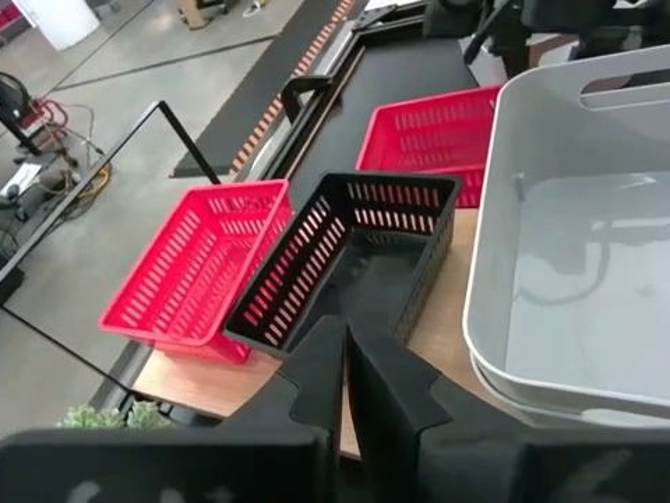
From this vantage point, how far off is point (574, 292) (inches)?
11.0 in
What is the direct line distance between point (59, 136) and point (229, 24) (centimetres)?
167.5 cm
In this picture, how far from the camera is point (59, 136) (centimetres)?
321.9 cm
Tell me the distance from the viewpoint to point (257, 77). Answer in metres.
2.889 m
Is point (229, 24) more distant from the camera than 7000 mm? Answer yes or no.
no
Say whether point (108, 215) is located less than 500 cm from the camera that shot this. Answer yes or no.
yes
